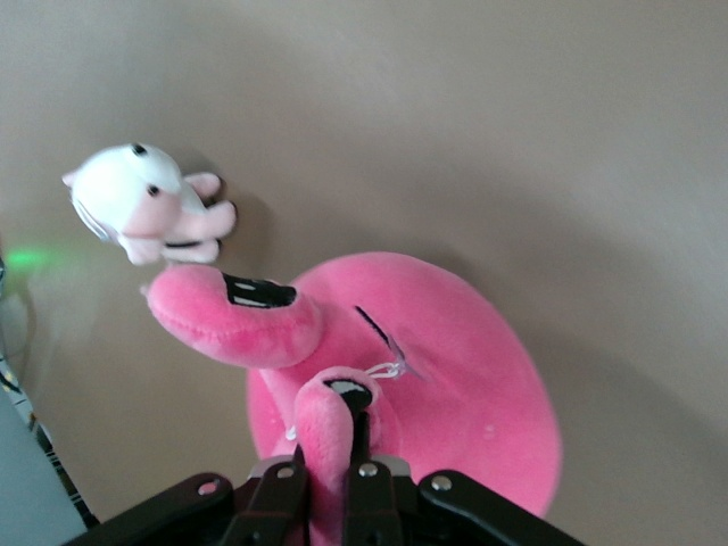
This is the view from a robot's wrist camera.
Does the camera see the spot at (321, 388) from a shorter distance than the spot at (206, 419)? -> yes
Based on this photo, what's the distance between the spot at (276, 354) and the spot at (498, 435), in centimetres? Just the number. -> 9.0
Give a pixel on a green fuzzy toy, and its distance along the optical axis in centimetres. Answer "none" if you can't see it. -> none
